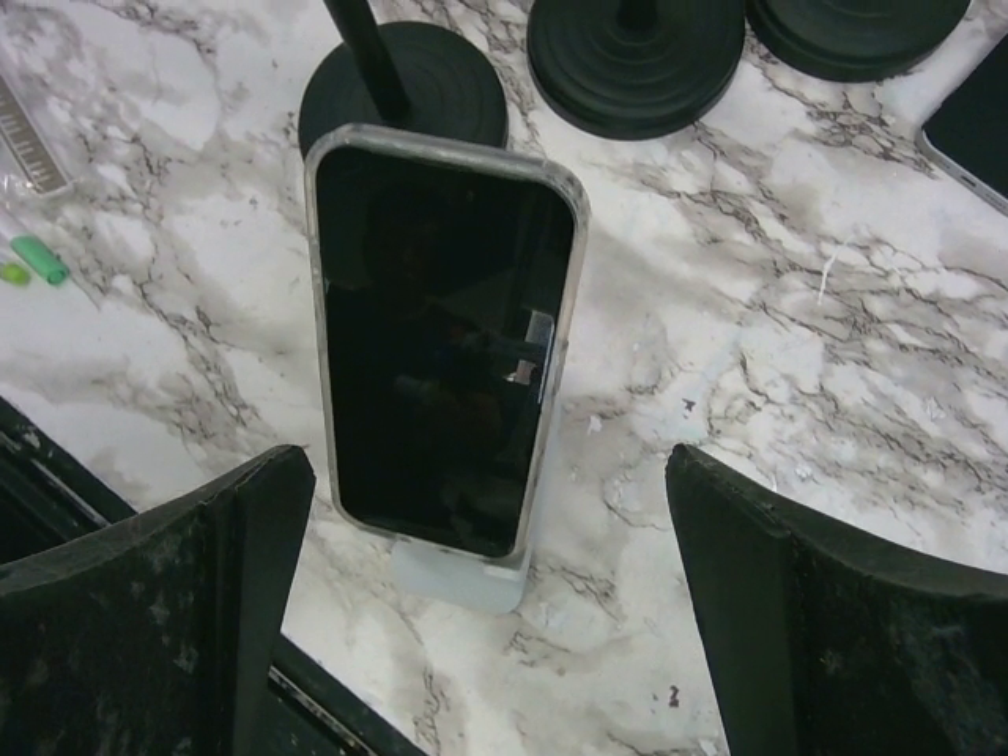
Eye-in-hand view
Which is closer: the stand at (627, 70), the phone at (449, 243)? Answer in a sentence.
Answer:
The phone is closer to the camera.
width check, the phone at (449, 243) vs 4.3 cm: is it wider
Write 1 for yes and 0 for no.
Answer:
1
